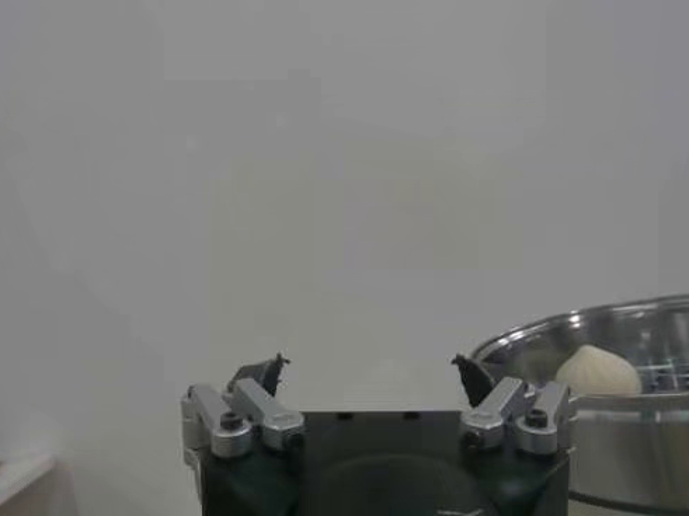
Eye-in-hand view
Query: I'd like the distance from the camera to the steamer at (x=681, y=419). Give it in cm.
Result: That's 24.9 centimetres.
Query: Which one's further back, point (x=265, y=132) or the baozi at (x=595, y=372)?
Result: The farther one is point (x=265, y=132).
Query: What distance is there between the baozi at (x=595, y=372) and point (x=616, y=180)? Give it in cm.
Result: Approximately 36.1 centimetres.
Query: What's the camera depth reading for point (x=184, y=30)? Give it in cm.
Result: Close to 63.5 centimetres.
